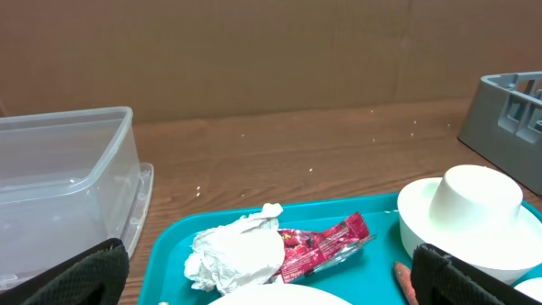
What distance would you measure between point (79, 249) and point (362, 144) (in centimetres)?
40.9

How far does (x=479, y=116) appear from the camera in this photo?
452 millimetres

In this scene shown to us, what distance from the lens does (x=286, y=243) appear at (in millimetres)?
294

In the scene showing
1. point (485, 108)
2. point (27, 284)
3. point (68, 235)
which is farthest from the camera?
point (485, 108)

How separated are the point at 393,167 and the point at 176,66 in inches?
16.38

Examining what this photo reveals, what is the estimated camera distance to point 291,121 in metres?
0.581

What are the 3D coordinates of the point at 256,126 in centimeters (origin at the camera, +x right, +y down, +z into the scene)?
(-2.7, -5.0, 56.6)

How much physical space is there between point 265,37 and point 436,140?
350 mm

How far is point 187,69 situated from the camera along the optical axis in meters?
0.559

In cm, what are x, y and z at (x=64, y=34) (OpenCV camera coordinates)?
(-35.4, -20.3, 50.5)

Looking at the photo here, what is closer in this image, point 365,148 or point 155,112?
point 365,148

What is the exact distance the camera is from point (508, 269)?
222mm

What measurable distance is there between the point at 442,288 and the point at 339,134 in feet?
1.511

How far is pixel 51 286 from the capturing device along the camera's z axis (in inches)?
2.52

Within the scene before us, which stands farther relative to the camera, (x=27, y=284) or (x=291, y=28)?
(x=291, y=28)

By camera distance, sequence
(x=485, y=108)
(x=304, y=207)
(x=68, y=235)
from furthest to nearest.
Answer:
(x=485, y=108), (x=304, y=207), (x=68, y=235)

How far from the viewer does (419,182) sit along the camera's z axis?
31.6cm

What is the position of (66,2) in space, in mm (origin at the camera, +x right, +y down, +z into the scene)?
(-335, -246, 482)

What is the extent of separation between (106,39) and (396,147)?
20.83 inches

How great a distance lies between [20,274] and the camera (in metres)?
0.284

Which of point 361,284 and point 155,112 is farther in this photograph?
point 155,112

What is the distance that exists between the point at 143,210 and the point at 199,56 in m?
0.312

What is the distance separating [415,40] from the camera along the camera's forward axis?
1.911 feet
